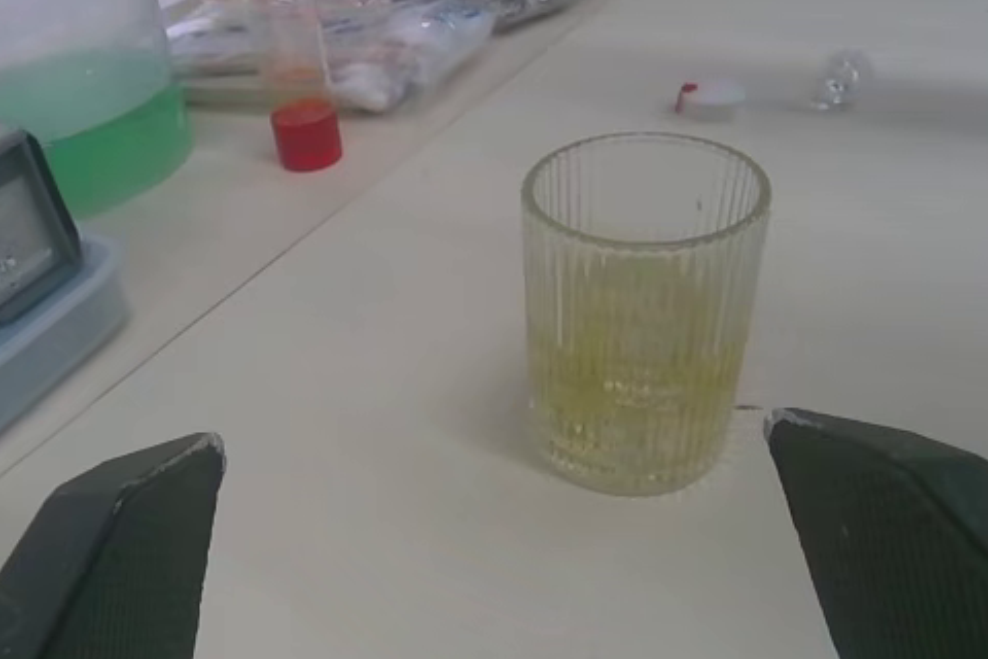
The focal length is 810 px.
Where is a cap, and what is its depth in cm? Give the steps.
Position in the image: (305, 126)
Edges: (300, 99), (315, 169)
Apparent span = √((315 − 300)² + (169 − 99)²) = 72 px
True span ≈ 3.9 cm
Depth = focal length × true span ÷ apparent span = 810 × 3.9 ÷ 72 = 43.9 cm
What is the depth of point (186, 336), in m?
0.354
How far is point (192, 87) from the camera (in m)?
0.531
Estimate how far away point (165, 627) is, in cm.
7.9
